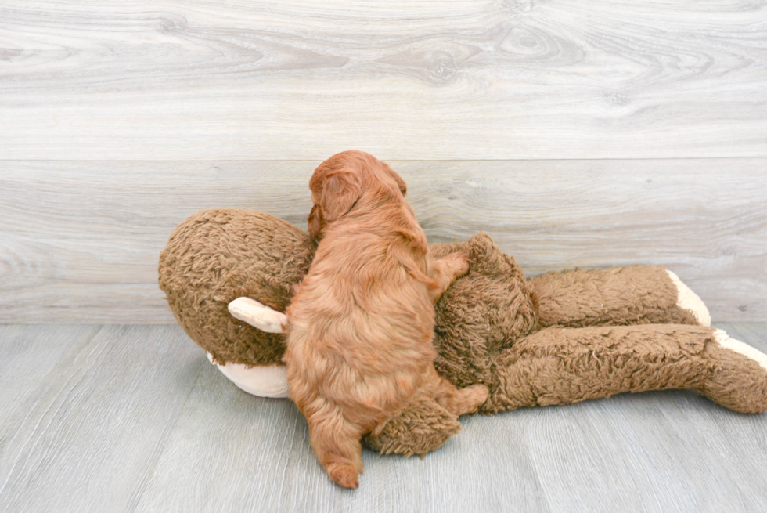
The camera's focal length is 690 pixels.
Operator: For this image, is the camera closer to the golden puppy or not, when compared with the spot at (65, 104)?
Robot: yes
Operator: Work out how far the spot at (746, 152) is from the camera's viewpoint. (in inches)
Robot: 30.5
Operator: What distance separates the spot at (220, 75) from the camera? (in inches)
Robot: 29.1
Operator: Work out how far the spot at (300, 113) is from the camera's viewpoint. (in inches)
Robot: 29.5
